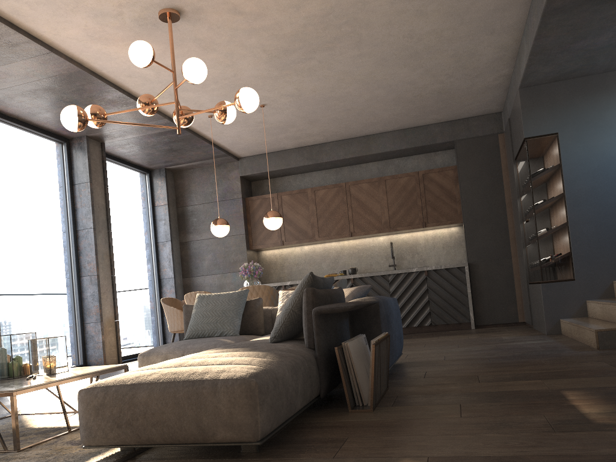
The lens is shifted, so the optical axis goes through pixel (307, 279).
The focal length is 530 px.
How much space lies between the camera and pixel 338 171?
28.6 feet

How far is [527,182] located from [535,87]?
40.8 inches

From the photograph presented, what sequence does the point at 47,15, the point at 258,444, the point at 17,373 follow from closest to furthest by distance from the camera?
the point at 258,444 → the point at 17,373 → the point at 47,15

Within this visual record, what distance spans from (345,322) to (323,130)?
189 inches

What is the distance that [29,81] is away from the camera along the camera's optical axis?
17.0 ft

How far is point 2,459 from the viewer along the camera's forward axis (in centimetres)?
243

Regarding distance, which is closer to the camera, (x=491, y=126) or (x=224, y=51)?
(x=224, y=51)

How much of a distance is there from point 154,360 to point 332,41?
11.0 ft

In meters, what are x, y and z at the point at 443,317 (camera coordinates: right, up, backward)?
(1.96, -0.55, -7.69)

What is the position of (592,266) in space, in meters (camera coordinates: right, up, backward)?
(3.05, 0.15, -5.70)

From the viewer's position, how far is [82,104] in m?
5.87

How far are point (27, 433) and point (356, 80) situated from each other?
4.85 m

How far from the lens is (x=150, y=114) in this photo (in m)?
4.74

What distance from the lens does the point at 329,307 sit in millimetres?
2905

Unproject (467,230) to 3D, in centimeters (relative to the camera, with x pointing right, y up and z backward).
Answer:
(231, 71, -768)

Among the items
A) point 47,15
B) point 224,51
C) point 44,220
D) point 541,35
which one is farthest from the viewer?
point 44,220

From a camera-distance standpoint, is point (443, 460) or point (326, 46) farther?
point (326, 46)

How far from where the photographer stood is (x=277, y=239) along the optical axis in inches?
340

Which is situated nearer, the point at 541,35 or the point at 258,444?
the point at 258,444

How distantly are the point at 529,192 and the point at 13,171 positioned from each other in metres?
5.85

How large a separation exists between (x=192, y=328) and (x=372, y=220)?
432 centimetres

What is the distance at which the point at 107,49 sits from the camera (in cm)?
482

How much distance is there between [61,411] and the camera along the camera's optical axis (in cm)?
357
